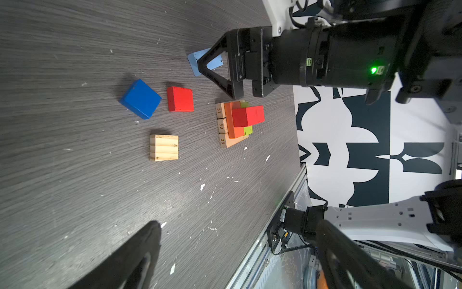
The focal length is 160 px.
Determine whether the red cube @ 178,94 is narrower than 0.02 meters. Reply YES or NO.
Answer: NO
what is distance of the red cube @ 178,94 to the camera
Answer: 21 centimeters
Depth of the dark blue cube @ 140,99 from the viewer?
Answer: 17 centimeters
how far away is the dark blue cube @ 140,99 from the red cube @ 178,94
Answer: 5 centimeters
